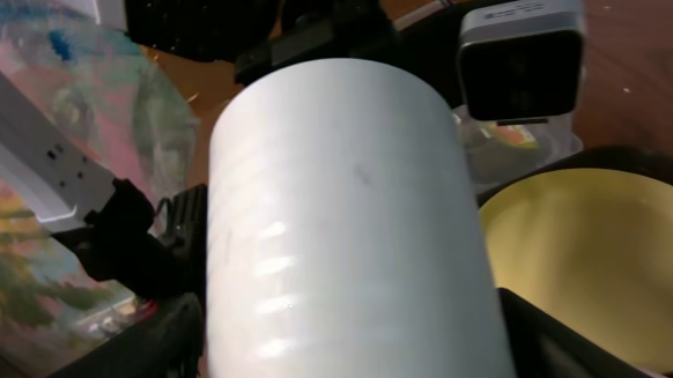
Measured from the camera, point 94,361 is 6.1 centimeters away.
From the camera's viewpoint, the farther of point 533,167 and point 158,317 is point 533,167.
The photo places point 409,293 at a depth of 6.7 centimeters.
